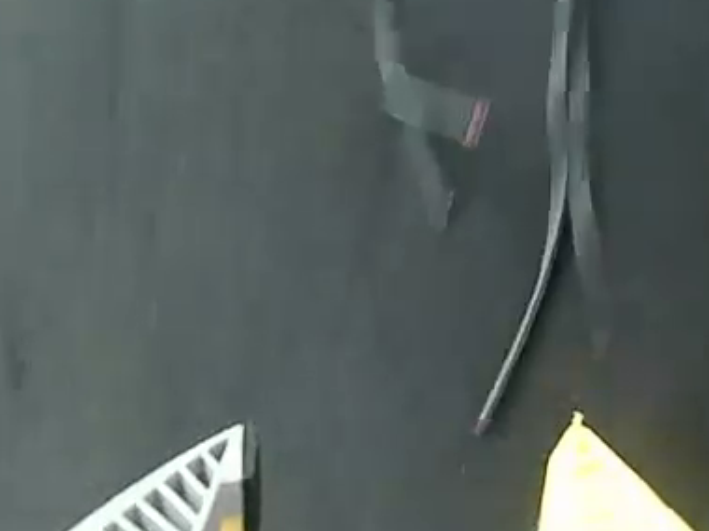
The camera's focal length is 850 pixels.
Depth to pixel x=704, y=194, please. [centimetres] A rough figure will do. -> Pixel x=704, y=194 sits about 20 centimetres away.
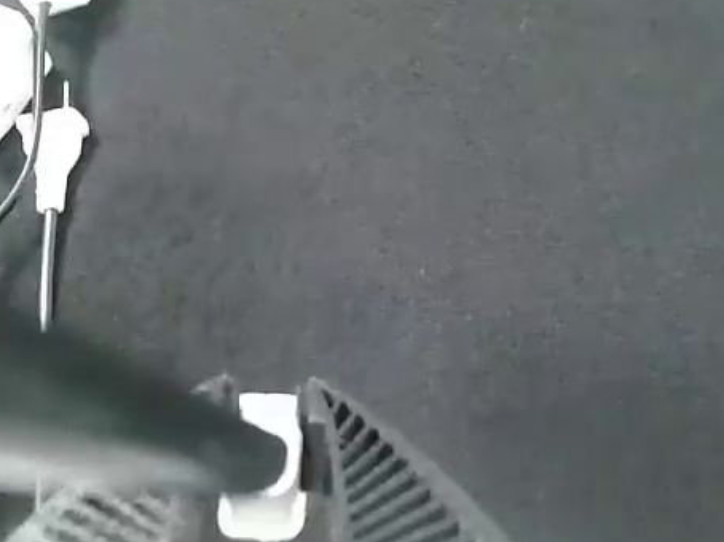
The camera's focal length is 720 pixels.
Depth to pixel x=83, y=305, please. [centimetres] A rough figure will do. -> Pixel x=83, y=305 sits about 24 centimetres away.
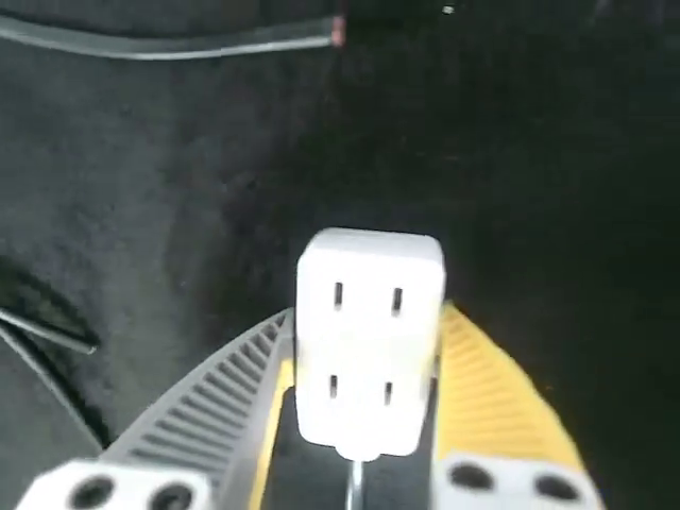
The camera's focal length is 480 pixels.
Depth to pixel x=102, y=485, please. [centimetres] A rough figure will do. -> Pixel x=102, y=485 sits about 7 centimetres away.
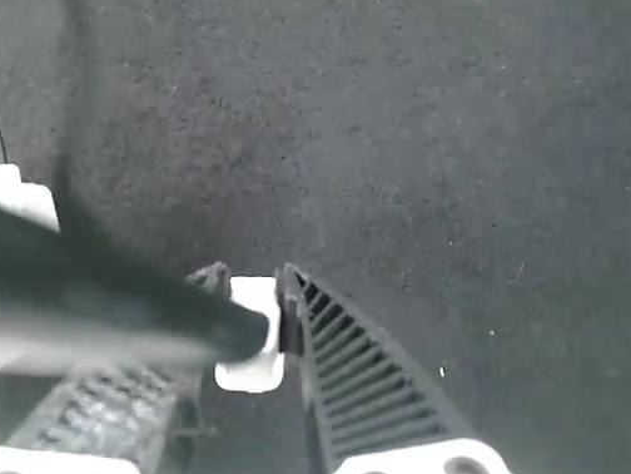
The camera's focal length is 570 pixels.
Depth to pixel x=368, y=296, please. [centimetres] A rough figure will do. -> Pixel x=368, y=296 sits about 17 centimetres away.
